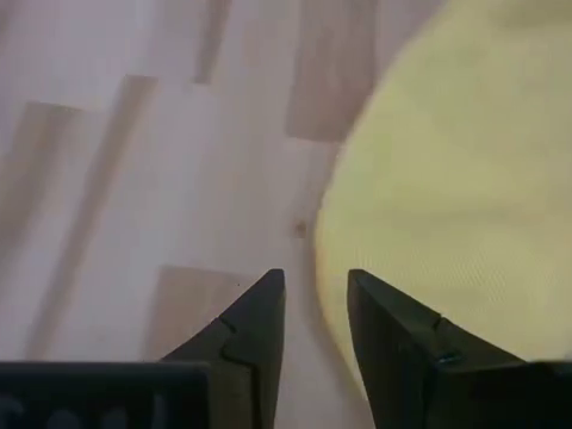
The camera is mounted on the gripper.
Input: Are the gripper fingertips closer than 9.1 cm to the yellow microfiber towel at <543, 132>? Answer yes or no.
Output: no
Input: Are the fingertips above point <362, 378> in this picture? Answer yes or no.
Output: yes
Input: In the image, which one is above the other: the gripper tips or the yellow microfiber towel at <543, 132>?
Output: the yellow microfiber towel at <543, 132>
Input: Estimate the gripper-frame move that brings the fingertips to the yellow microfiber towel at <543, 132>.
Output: right: 12.3 cm / up: 2.7 cm / forward: 10.1 cm
